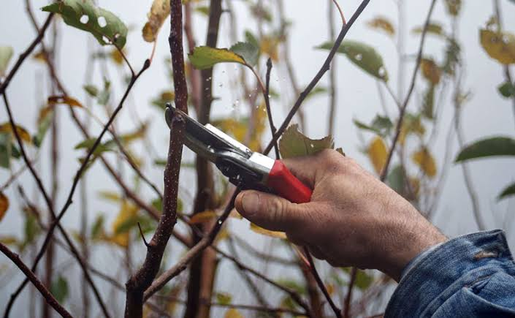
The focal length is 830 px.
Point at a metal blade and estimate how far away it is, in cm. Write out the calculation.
Pixel: (206, 137)
Opposite edges: (165, 116), (248, 157)
Span in pixels = √((248 - 165)² + (157 - 116)²) = 93 px
True span ≈ 7.4 cm
Depth = focal length × true span / span in pixels = 830 × 7.4 / 93 = 66.0 cm
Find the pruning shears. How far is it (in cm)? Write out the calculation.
Pixel: (239, 161)
Opposite edges: (165, 115), (308, 200)
Span in pixels = √((308 - 165)² + (200 - 115)²) = 166 px
True span ≈ 13.6 cm
Depth = focal length × true span / span in pixels = 830 × 13.6 / 166 = 68.0 cm
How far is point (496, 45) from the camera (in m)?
0.860
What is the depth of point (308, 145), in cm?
70.6
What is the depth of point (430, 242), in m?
0.702
